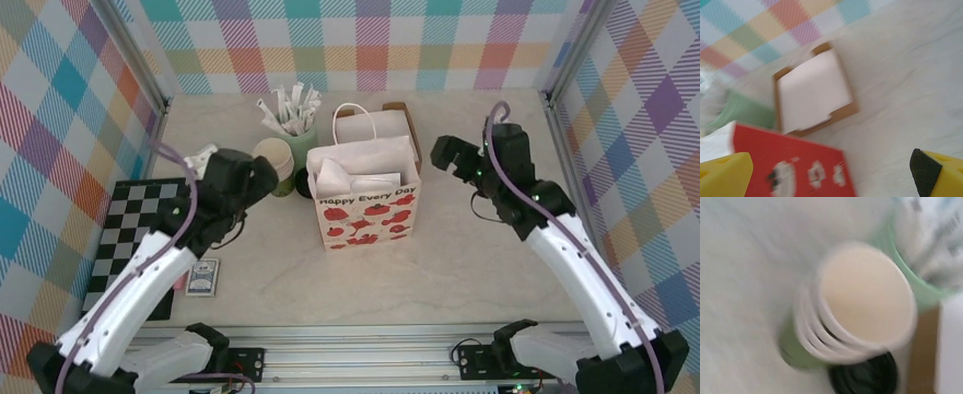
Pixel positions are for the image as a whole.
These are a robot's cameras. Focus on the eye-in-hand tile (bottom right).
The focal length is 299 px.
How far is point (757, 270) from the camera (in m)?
0.38
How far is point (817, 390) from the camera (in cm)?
35.8
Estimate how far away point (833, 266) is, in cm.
23.8
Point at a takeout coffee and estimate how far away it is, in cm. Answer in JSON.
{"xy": [864, 298], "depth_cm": 26.2}
